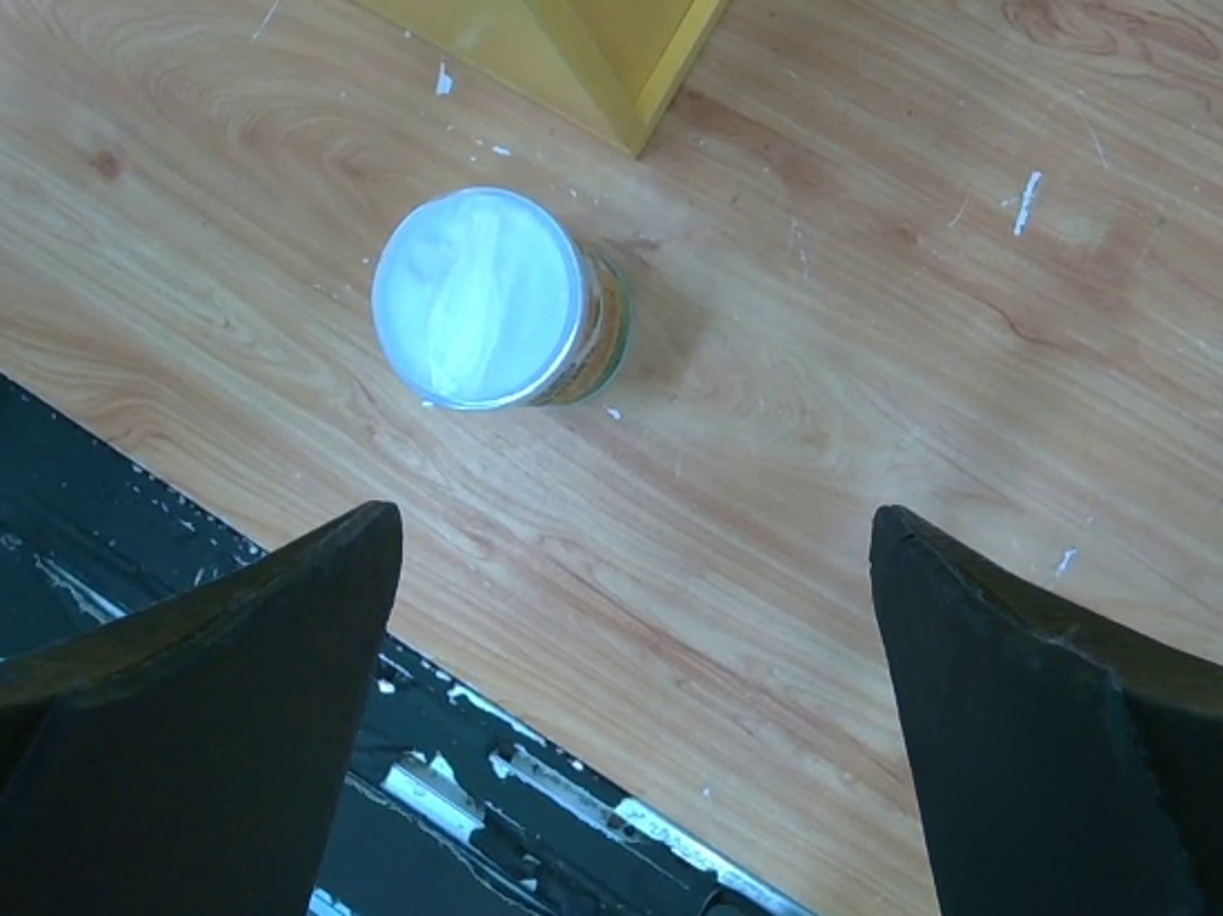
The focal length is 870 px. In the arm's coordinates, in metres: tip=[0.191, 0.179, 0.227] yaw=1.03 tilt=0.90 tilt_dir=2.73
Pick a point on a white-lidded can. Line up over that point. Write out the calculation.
White-lidded can: at (501, 314)
Going straight down, the gripper lands at: (735, 475)
Error right in the image ≈ -0.070 m
Error up in the image ≈ 0.056 m
Image right, in the arm's axes = (cos(yaw), sin(yaw)) = (cos(1.03), sin(1.03)) = (0.515, 0.857)
Image up, in the arm's axes = (-sin(yaw), cos(yaw)) = (-0.857, 0.515)
Move = error right × image right + error up × image up = -0.070 × (0.515, 0.857) + 0.056 × (-0.857, 0.515) = (-0.084, -0.031) m
New position = tip + move = (0.191, 0.179) + (-0.084, -0.031) = (0.107, 0.148) m
Distance to move = √((-0.084)² + (-0.031)²) = 0.090 m
Already lined up (within 0.02 m)? 0.090 ≥ 0.02, so no
